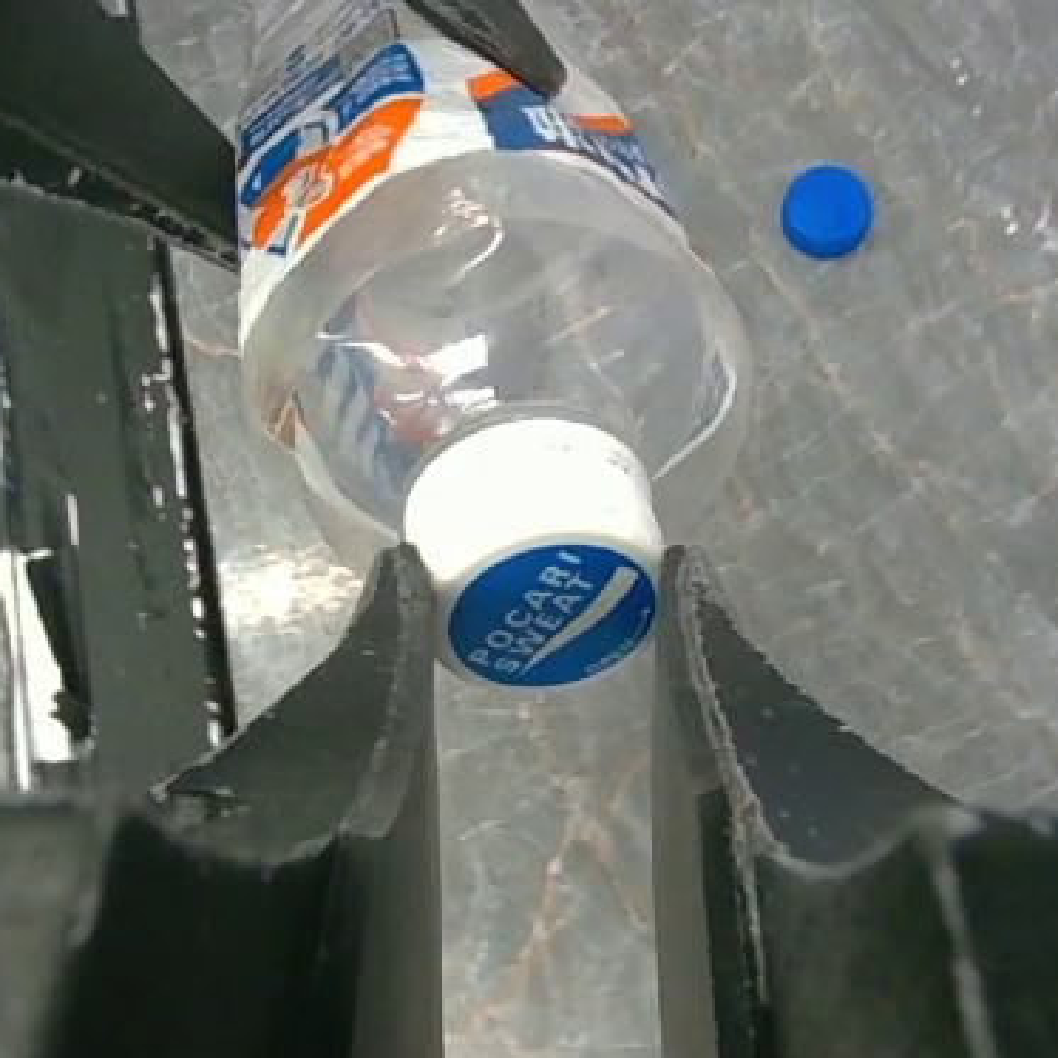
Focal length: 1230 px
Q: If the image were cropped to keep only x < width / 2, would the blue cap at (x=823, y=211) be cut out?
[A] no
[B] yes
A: [B]
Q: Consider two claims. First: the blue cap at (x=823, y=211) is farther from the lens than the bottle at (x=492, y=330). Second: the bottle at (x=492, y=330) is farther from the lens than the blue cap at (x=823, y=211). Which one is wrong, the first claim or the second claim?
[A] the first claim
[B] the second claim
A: [B]
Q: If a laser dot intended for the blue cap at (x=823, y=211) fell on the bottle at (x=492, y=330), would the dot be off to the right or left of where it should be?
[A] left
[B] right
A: [A]
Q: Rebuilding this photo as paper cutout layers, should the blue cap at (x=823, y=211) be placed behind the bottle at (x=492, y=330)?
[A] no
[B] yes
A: [B]
